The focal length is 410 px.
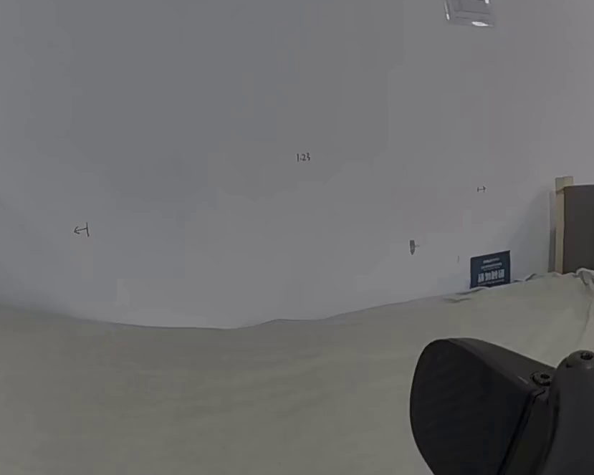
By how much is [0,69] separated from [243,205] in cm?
86.8

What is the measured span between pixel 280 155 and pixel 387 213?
1.206ft

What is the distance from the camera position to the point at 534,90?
1316 mm

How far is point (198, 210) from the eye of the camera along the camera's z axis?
3.620 ft

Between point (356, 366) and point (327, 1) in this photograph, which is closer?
point (356, 366)

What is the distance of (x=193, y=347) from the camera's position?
924 millimetres

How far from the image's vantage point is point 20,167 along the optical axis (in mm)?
980

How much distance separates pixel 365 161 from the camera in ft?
3.91

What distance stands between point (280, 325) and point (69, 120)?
834 millimetres

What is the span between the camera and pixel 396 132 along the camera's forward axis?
1.20 meters

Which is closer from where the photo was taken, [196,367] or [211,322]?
[196,367]

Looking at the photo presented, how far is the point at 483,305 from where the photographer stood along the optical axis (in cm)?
110.0

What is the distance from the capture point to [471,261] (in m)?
1.31

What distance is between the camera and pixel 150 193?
1070 millimetres

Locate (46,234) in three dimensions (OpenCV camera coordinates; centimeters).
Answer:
(-71.0, 1.9, 102.3)

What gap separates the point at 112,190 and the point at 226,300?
1.484ft

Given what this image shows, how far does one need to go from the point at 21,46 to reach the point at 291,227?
0.99m

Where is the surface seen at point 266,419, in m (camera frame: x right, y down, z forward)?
(-0.034, 0.290, 0.617)

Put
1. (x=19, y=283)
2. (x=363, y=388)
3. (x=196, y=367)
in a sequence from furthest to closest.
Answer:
(x=19, y=283)
(x=196, y=367)
(x=363, y=388)

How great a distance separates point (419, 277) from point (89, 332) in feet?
3.15

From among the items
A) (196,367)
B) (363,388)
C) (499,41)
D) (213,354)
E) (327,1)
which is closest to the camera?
(363,388)

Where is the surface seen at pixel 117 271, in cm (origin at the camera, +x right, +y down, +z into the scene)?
(-49.6, 11.0, 107.7)

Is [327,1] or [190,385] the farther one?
[327,1]
